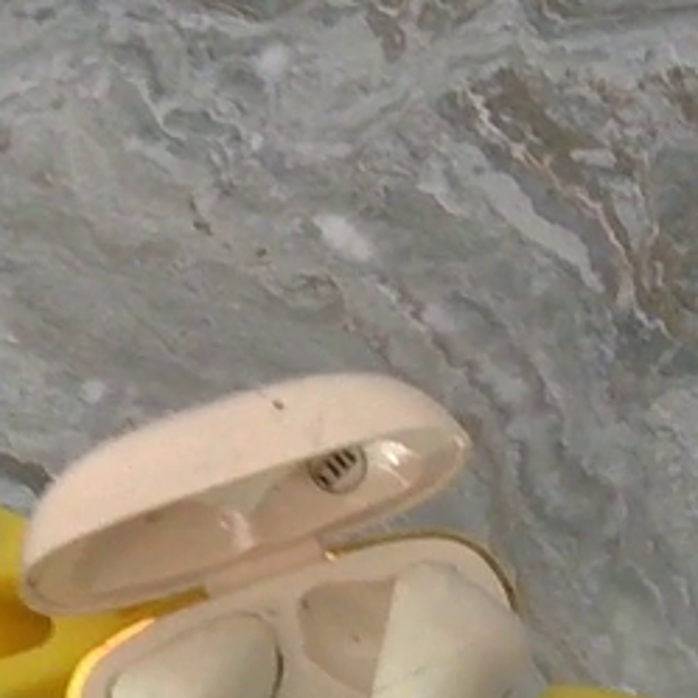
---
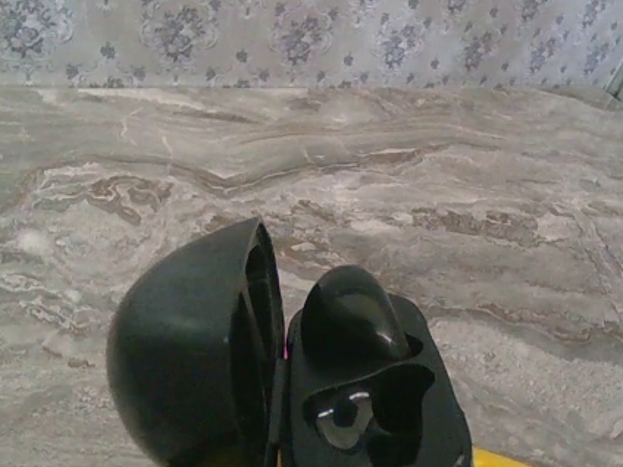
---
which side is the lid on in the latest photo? left
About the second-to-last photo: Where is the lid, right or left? left
